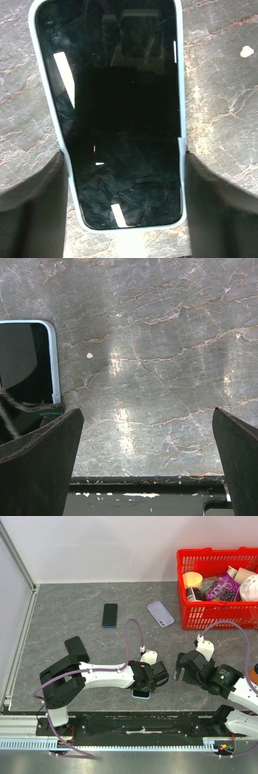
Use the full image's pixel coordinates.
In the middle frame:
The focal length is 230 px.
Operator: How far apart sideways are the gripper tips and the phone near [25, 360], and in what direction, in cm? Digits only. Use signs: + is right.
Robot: -14.1
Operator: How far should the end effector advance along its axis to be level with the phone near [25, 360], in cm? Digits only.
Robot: 11.4
